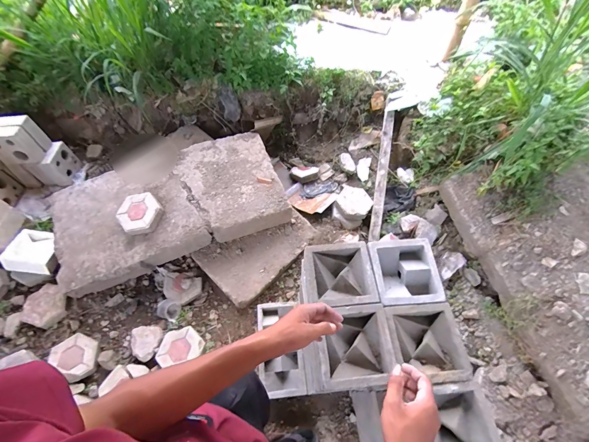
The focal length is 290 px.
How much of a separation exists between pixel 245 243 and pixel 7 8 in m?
1.550

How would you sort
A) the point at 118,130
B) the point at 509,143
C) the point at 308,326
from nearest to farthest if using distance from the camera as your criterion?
the point at 308,326
the point at 509,143
the point at 118,130

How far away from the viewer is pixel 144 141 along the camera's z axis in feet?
6.567

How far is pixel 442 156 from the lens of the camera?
1.578 m

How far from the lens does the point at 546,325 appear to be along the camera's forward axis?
3.942 feet

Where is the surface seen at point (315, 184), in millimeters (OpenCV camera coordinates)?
(142, -239, 1903)

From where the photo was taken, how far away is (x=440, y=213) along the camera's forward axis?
65.27 inches

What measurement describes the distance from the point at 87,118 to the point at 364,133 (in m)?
1.801

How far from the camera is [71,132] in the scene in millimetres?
1845

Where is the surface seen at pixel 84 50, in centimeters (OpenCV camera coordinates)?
(-113.0, -91.8, 155.0)

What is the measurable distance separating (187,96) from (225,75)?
28.3 cm

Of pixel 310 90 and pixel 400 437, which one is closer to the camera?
pixel 400 437

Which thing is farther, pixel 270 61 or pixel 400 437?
pixel 270 61

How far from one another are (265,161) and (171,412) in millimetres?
1374

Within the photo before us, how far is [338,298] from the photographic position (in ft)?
2.812

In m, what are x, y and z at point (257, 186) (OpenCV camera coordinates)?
(-0.201, -0.188, 1.551)

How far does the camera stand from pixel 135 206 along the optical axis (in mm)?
1416

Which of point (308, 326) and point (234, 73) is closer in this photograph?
point (308, 326)

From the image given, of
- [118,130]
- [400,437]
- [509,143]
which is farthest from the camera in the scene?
[118,130]

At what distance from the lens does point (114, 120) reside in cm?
186.6

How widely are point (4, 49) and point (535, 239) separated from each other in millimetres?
2746

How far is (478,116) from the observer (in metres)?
1.489

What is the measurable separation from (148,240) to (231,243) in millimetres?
399
